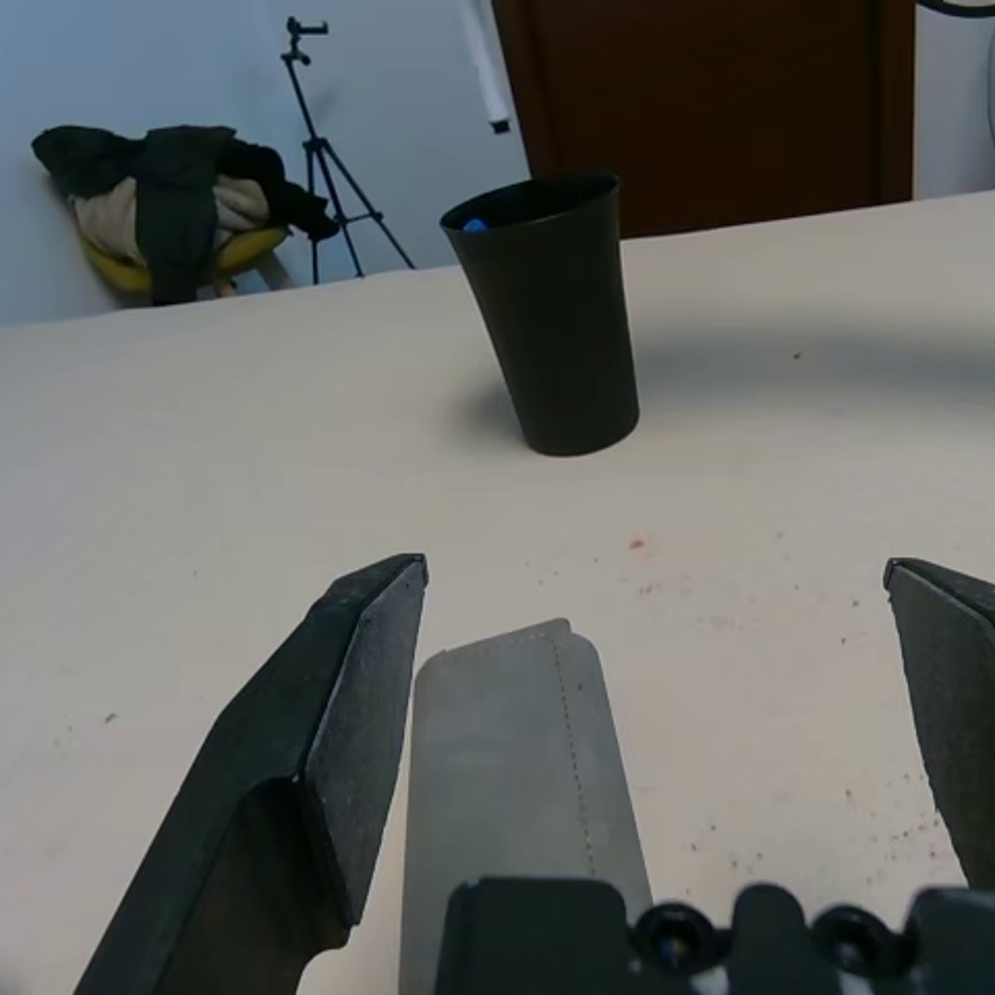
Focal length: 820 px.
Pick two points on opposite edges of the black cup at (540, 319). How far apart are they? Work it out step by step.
Actual span ≈ 13.0 cm
Edges: (528, 181), (552, 454)
Span in the image = √((552 - 528)² + (454 - 181)²) = 274 px
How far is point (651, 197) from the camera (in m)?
1.976
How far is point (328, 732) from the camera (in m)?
0.082
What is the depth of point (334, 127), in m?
2.111
